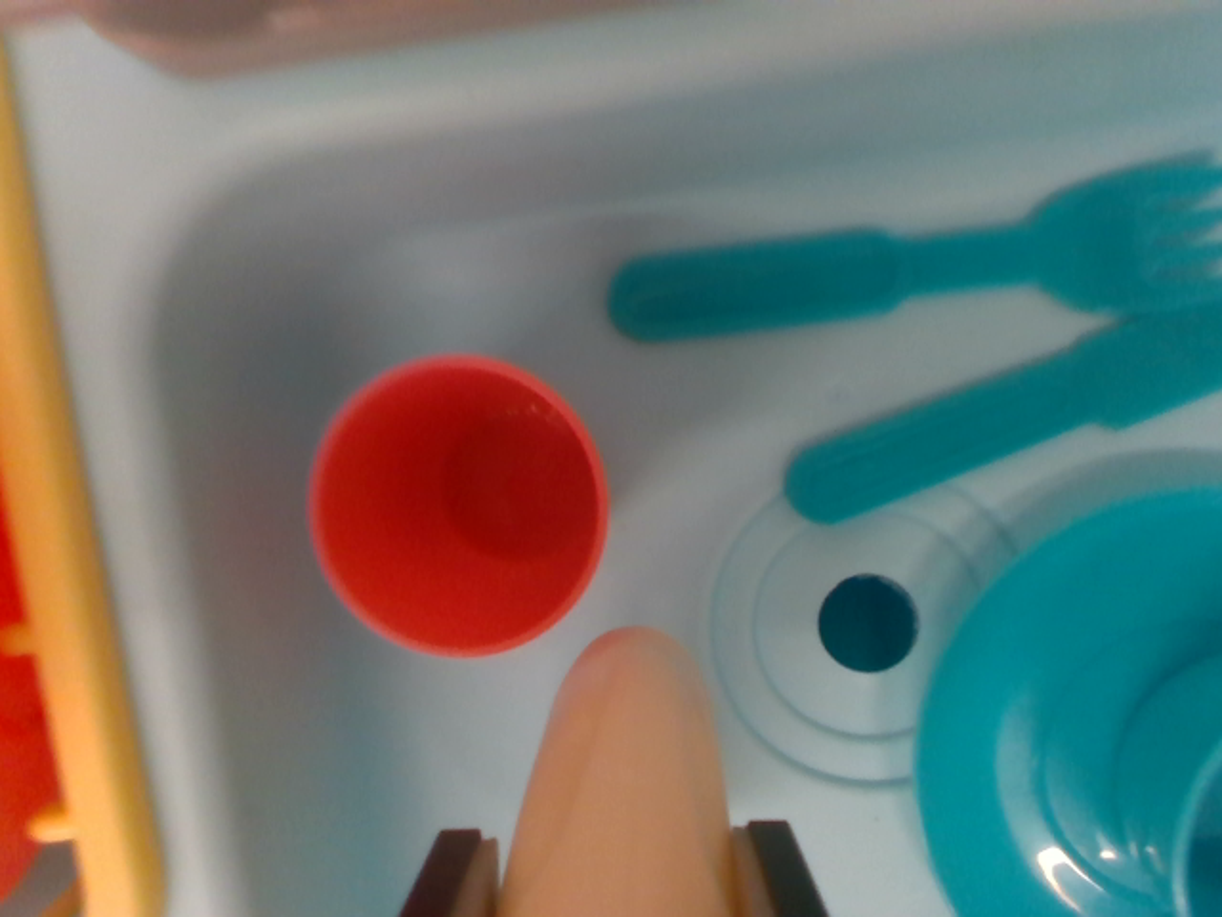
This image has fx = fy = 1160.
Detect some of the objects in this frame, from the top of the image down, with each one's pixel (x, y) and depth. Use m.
1. teal plastic fork: [1137, 239], 0.201 m
2. teal plastic knife: [1129, 373], 0.204 m
3. red cup: [459, 503], 0.210 m
4. teal plastic plate: [1026, 713], 0.202 m
5. gray toy sink: [302, 763], 0.182 m
6. teal cup: [1167, 782], 0.177 m
7. yellow plastic dish rack: [105, 812], 0.149 m

